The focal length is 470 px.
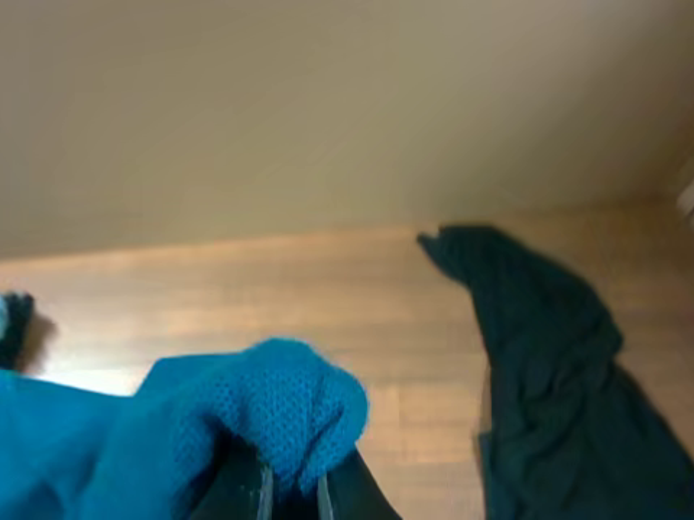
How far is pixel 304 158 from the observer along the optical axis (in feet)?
2.222

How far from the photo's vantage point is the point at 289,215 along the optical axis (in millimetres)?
771

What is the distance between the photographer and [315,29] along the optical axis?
529mm

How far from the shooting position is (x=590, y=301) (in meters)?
0.696

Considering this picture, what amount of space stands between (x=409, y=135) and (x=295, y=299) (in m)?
0.296

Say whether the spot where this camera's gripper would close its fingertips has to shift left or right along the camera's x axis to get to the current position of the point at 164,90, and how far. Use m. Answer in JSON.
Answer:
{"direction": "left", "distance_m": 0.220}

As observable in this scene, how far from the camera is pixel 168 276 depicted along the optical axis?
0.770 meters

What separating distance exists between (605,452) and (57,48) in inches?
30.79

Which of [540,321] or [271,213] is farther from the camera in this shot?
[271,213]

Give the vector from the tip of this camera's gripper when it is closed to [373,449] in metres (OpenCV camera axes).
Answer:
(0.041, 0.201, 0.491)

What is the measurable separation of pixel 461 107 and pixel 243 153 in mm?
303

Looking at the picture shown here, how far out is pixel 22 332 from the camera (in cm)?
70.7

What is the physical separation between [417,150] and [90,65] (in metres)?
0.441

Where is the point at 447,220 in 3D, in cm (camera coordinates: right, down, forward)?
(16.8, -6.7, 81.4)

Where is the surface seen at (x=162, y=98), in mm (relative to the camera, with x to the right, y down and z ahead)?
(-235, -206, 575)

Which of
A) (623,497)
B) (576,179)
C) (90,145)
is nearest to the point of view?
(623,497)

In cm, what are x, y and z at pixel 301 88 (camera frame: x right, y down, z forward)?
(-5.8, -21.5, 58.6)

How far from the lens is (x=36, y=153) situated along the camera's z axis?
62.2cm

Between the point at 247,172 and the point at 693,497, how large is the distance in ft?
2.155

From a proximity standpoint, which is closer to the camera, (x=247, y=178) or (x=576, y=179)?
(x=247, y=178)

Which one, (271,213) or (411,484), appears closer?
(411,484)

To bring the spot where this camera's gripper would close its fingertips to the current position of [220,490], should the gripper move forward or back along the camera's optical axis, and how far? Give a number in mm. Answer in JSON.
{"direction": "back", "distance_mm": 35}

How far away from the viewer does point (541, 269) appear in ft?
2.406

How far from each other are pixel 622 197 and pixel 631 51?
0.281 metres

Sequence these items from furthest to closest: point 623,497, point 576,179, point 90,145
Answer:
point 576,179, point 90,145, point 623,497

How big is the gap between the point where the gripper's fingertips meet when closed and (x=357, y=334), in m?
0.596

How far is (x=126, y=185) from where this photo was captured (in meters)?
0.685
